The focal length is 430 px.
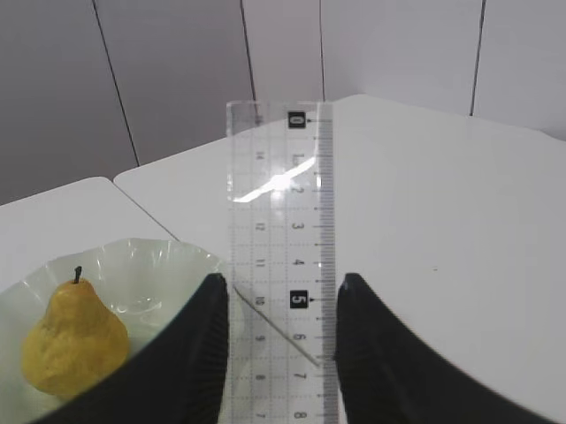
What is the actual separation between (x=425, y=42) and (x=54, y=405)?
0.84 m

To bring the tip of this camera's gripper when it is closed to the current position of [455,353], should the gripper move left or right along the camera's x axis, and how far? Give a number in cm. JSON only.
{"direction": "right", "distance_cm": 13.9}

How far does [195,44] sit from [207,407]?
1.30 meters

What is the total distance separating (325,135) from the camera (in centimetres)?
12.4

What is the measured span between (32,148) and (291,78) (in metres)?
0.71

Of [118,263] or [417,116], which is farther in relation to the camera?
[417,116]

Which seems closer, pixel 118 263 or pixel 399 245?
pixel 118 263

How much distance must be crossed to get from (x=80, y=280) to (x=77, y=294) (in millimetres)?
12

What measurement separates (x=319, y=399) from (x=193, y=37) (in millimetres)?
1275

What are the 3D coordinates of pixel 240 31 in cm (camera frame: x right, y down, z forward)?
(-13.7, -50.8, 135.0)

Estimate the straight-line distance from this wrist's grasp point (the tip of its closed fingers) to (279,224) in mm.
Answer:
17

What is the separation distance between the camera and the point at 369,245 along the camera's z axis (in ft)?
1.64

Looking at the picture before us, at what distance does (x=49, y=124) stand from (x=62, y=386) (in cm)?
93.6

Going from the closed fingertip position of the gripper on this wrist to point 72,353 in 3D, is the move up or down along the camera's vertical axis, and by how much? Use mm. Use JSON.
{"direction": "down", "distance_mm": 92}

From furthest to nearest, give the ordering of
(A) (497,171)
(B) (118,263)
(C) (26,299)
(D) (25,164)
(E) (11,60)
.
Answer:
(D) (25,164), (E) (11,60), (A) (497,171), (B) (118,263), (C) (26,299)

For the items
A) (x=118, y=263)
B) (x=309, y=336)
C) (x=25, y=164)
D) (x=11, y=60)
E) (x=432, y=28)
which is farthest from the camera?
(x=25, y=164)

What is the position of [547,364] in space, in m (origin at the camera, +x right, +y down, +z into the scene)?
(0.203, 0.130, 0.336)

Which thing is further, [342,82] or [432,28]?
[342,82]

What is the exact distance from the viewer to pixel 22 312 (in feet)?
1.26

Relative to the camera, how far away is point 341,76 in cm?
110.4

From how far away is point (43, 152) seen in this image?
3.641ft

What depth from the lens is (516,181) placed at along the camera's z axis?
1.963ft

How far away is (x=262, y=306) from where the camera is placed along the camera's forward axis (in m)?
0.12

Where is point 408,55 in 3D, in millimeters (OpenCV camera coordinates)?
(257, -291, 908)

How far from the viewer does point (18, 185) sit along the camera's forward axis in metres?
1.10

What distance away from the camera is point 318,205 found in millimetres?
124

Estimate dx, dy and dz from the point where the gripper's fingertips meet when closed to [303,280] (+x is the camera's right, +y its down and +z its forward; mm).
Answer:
(7, -1, 2)
